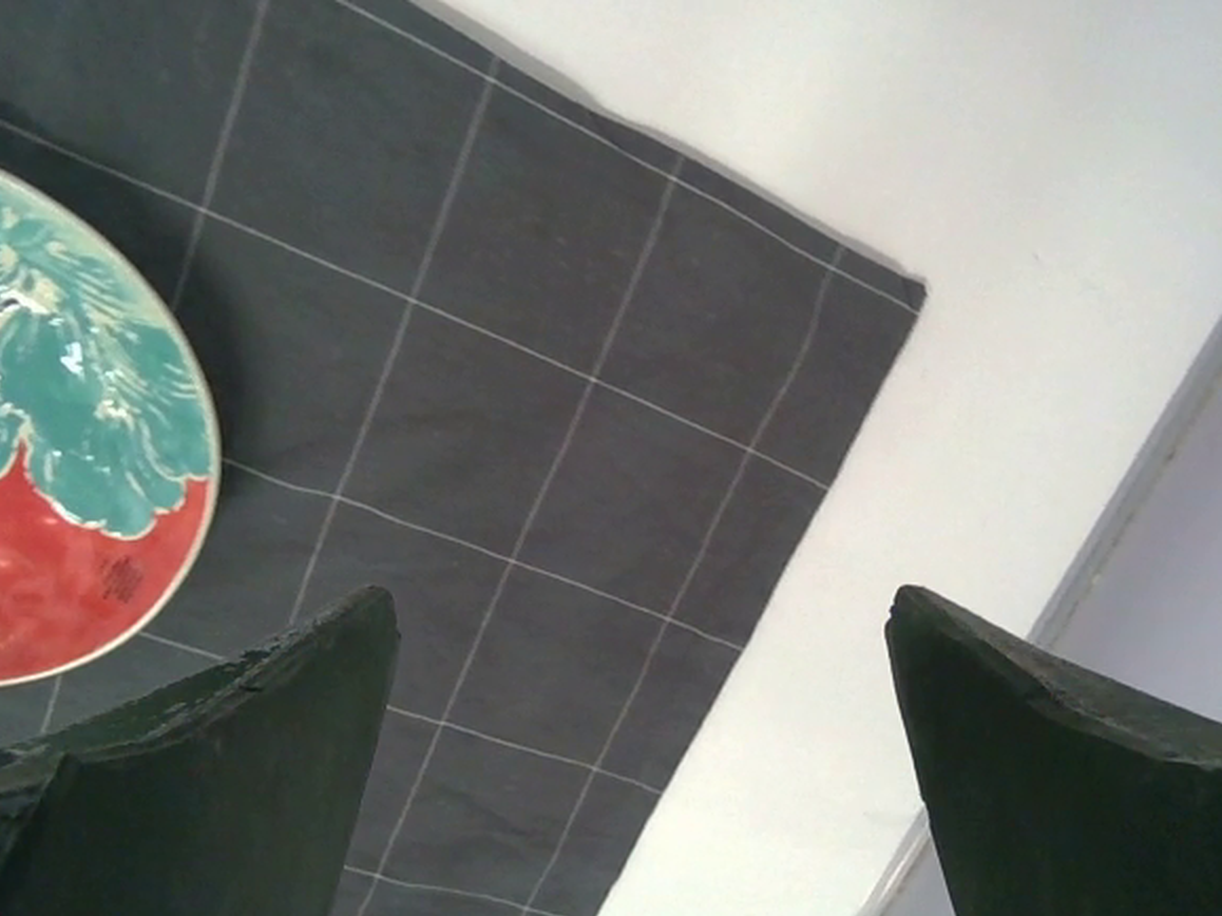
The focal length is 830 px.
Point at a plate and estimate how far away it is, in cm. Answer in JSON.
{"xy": [91, 421], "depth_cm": 33.9}
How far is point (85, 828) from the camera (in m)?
0.066
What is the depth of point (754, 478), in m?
0.416
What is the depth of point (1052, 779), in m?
0.090
